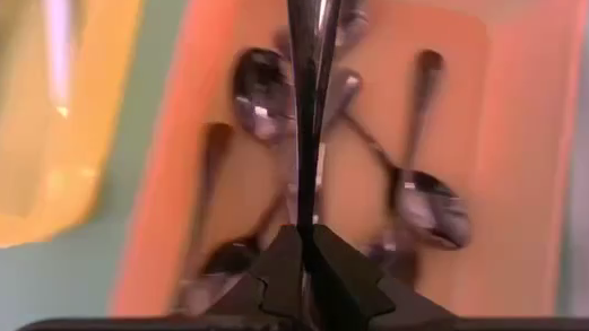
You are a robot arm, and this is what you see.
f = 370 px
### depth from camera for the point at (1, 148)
Approx. 9.5 inches

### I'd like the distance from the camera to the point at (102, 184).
Approx. 9.4 inches

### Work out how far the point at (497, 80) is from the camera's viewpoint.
Approx. 9.8 inches

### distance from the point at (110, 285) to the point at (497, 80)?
Approx. 11.5 inches

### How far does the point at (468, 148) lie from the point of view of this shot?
Approx. 10.1 inches

